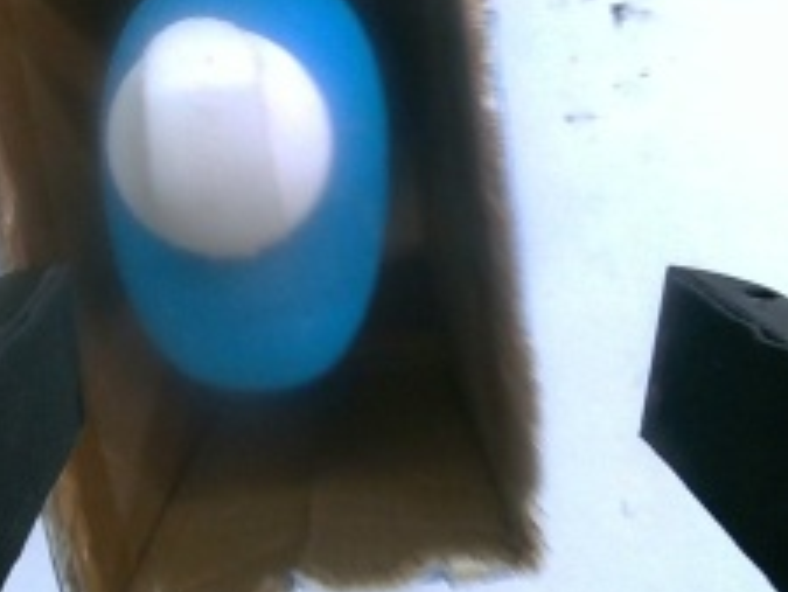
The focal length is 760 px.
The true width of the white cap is 1.2 inches.
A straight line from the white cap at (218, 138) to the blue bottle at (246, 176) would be 0.3 inches long.
